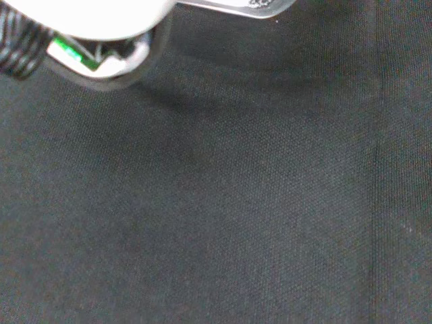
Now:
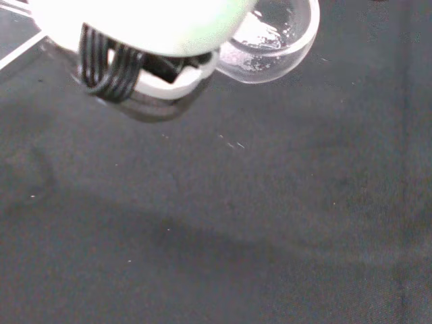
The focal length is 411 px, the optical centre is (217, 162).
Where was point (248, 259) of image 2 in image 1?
[138, 114]
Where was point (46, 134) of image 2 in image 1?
out of view
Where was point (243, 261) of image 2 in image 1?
[131, 117]
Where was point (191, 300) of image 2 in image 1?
[42, 180]
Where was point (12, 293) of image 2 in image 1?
out of view
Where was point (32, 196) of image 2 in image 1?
out of view
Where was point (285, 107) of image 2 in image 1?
out of view
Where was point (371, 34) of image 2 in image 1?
out of view
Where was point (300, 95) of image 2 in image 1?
out of view
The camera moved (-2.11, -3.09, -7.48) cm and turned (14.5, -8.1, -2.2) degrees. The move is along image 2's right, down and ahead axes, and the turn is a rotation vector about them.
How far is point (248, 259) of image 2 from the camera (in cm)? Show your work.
Match in image 1: (138, 114)
Lens distortion: small
Corrected for the turn = (138, 114) rotated by (-14.5, 8.1, 2.2) degrees = (197, 217)
Parallax in x = 197 - 248 = -51 px
Pixels from centre = 197 - 217 = -20 px
Depth = (focal length × move right - pixels from centre × move ahead) / parallax = (411 × (-2.11) - (-20) × (-7.48)) / (-51) = (-867.21 - 149.6) / (-51) = -1016.81 / (-51) = 19.9 cm
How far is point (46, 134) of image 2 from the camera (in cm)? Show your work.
Match in image 1: out of view, so can't triangulate
Estimated depth ≈ 26.4 cm
